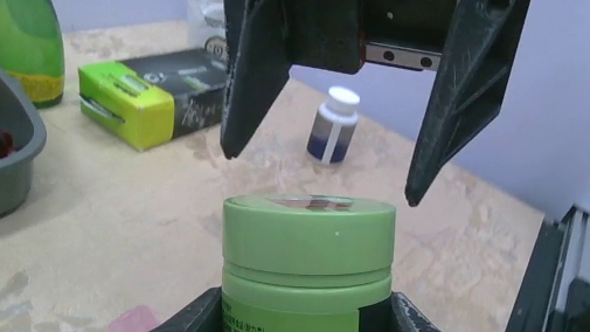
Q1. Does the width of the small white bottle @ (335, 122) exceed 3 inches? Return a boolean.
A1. False

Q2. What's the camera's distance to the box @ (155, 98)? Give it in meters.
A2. ~0.476 meters.

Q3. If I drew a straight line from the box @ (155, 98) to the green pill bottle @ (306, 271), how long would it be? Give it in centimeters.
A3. ~43.4 centimeters.

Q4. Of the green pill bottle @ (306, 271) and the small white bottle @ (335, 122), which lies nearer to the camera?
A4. The green pill bottle.

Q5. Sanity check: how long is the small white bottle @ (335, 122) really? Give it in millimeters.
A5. ~92 millimeters.

